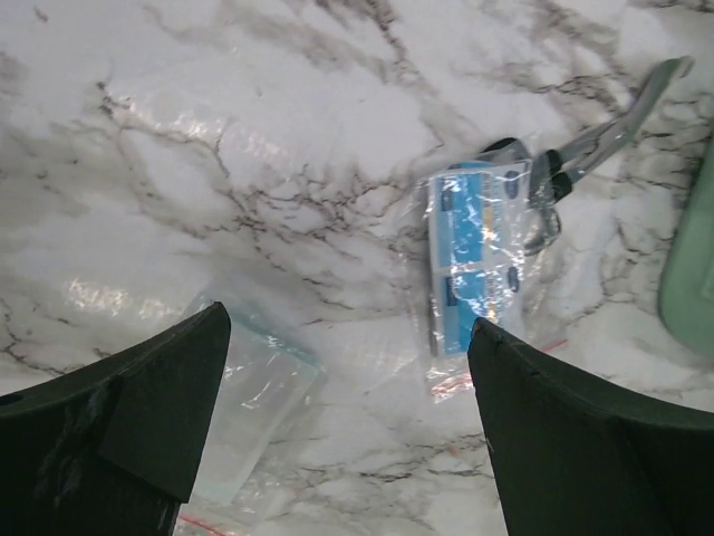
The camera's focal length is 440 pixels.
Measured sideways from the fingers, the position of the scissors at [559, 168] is 0.114 meters right.
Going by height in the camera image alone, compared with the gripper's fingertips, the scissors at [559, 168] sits higher.
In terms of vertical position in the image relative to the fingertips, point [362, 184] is further up.
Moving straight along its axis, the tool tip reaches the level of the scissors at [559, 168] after 0.113 meters.
